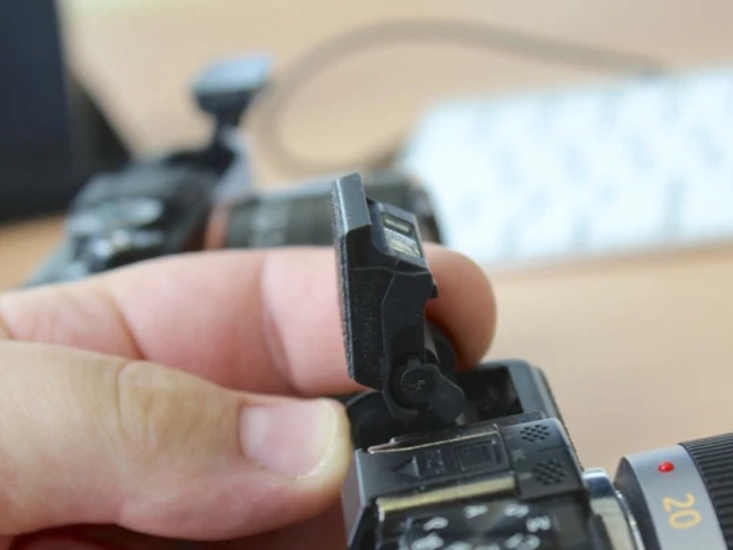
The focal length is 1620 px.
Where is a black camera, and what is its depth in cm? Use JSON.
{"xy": [207, 192], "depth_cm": 38.2}
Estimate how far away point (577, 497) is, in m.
0.243
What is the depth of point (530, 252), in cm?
39.1
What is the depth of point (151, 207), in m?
0.366
